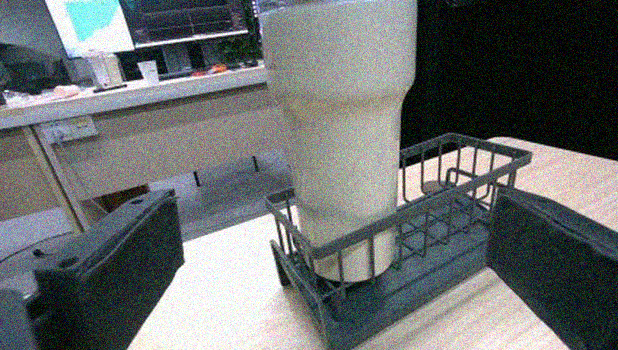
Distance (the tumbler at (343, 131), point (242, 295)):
202 millimeters.
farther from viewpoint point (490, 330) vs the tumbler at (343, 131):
Point (490, 330).
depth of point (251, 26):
1788 millimeters.
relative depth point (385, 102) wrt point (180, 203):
-1728 millimeters.
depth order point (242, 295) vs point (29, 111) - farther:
Point (29, 111).
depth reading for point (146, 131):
1330 millimeters.
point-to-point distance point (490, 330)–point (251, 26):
1877 millimeters.
